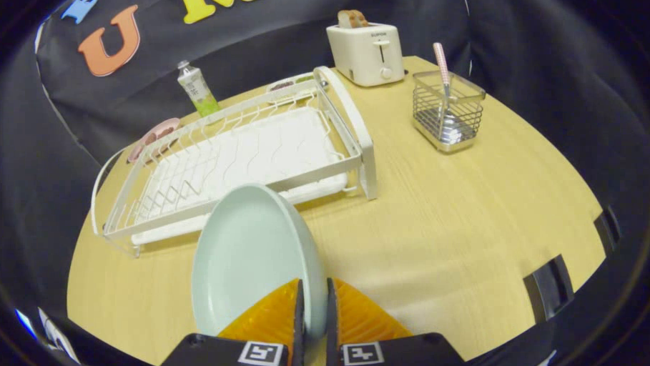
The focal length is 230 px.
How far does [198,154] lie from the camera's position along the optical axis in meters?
0.435

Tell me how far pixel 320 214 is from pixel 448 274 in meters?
0.170

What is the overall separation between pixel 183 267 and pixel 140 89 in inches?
32.53

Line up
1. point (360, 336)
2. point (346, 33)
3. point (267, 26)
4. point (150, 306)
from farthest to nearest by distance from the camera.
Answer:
point (267, 26) > point (346, 33) > point (150, 306) > point (360, 336)

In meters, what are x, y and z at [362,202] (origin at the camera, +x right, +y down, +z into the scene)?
(0.046, 0.028, 0.282)

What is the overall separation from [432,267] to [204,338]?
8.37 inches

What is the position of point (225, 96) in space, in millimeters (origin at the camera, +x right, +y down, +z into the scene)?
(-363, -373, 738)

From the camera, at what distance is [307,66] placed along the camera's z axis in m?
0.715

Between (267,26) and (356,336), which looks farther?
(267,26)

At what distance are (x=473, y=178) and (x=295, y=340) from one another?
0.305 meters

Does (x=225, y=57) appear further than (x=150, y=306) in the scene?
Yes

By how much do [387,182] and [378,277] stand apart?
14.3cm

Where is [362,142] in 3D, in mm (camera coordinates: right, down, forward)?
(37, -45, 219)

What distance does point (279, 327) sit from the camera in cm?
8.3

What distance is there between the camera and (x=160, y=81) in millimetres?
603

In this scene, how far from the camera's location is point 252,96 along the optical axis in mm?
649

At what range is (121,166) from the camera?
1.941 feet

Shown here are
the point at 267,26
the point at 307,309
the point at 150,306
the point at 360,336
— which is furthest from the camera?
the point at 267,26

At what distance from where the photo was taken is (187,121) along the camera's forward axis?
632mm

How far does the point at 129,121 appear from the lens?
66.7 cm

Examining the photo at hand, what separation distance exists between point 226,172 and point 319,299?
320mm

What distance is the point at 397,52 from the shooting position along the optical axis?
0.416 m

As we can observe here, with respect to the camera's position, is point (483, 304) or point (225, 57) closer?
point (483, 304)
